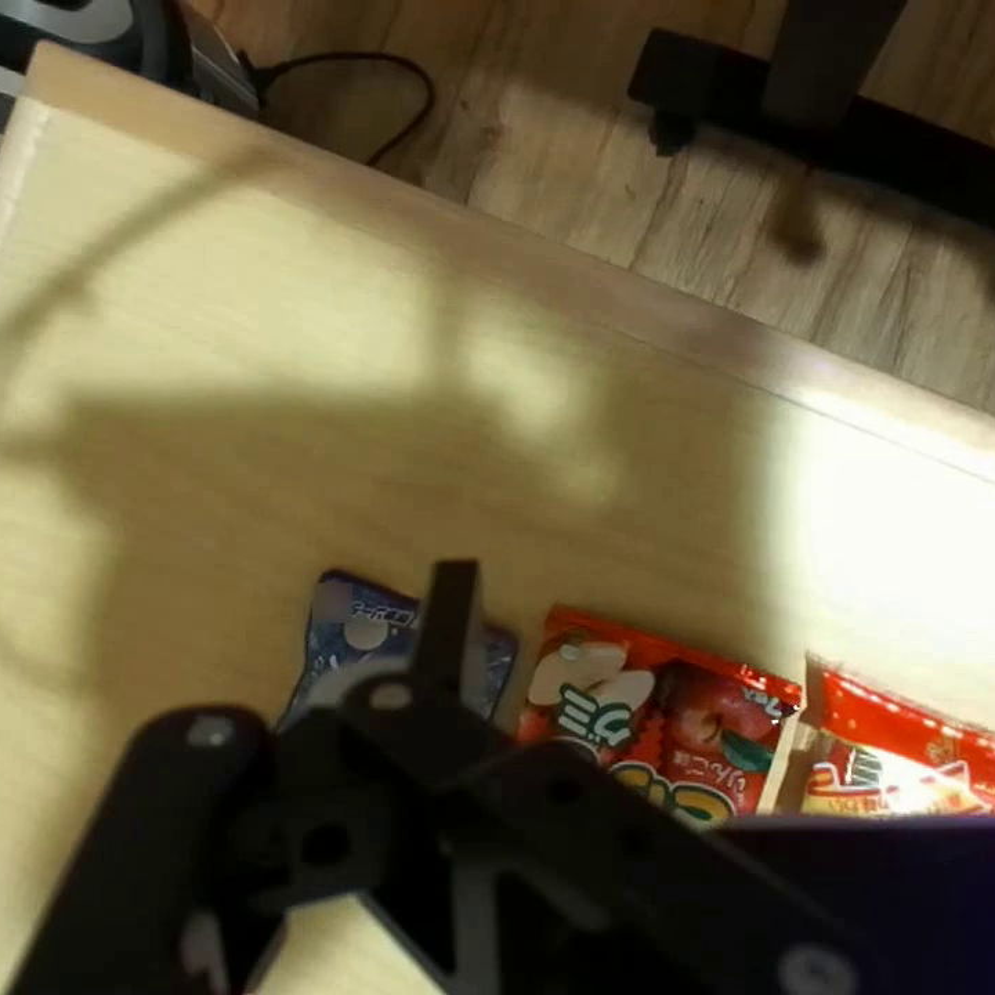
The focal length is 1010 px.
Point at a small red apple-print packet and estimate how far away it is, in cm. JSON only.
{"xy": [675, 713], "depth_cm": 37.9}
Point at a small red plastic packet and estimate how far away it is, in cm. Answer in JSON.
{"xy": [908, 762], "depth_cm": 36.2}
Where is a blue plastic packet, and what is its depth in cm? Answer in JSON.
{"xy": [362, 630], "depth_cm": 39.4}
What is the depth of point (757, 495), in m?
0.389
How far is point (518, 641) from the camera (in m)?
0.398
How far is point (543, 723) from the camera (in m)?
0.385
